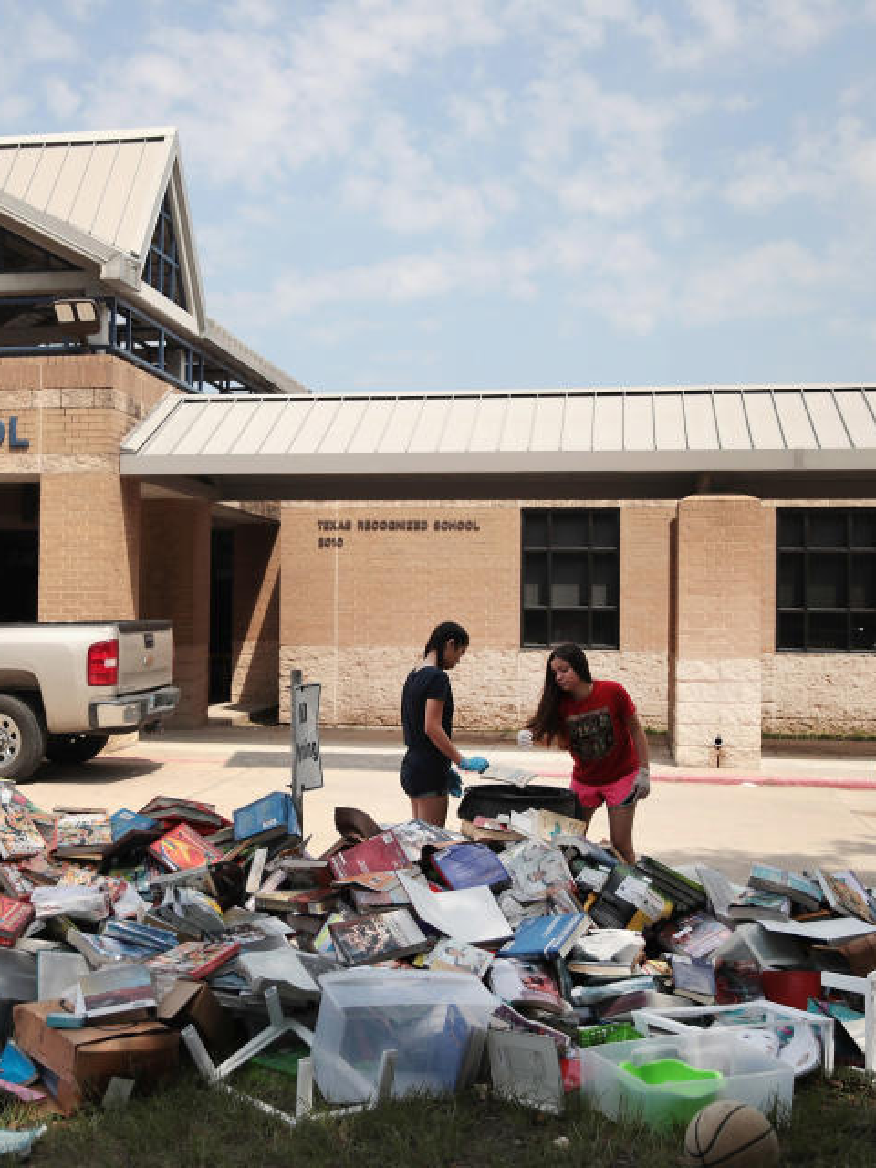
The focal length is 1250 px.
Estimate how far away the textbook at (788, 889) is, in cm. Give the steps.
Edges: (750, 868), (826, 902)
Physical size ≈ 43.5 cm
Apparent size = √((826 − 750)² + (902 − 868)²) = 83 px
Distance = focal length × physical size ÷ apparent size = 1250 × 43.5 ÷ 83 = 655.1 cm
